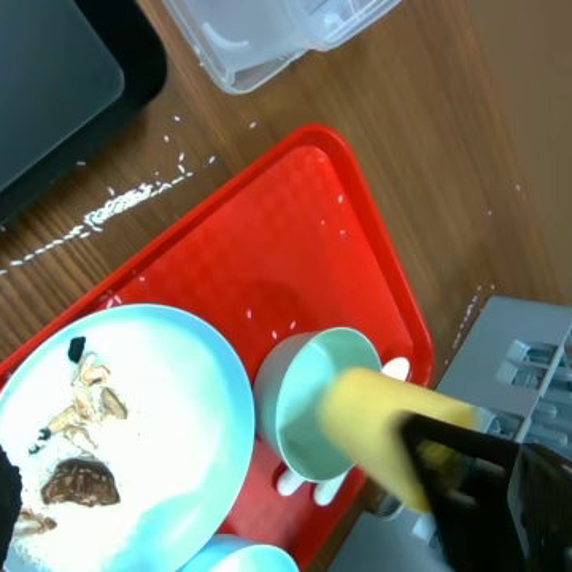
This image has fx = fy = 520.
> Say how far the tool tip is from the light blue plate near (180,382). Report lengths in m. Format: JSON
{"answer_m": 0.264}
